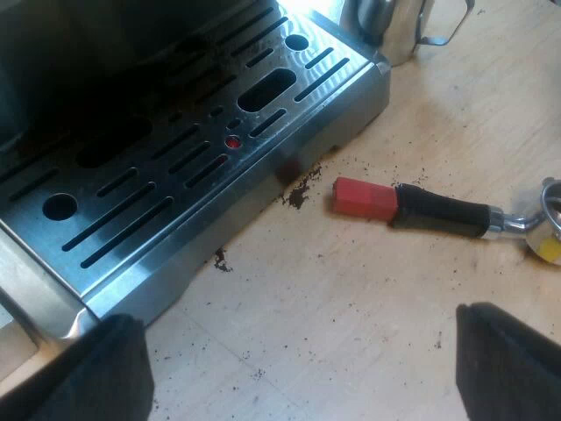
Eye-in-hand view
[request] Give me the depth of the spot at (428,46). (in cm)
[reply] Around 53.4 cm
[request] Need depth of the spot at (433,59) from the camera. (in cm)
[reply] Around 52.5 cm
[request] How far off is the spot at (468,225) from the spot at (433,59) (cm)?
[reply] Around 20.7 cm
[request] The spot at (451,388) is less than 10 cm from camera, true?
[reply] Nope
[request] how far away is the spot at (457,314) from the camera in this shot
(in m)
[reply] Around 0.371 m
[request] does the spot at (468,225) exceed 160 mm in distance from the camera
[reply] Yep
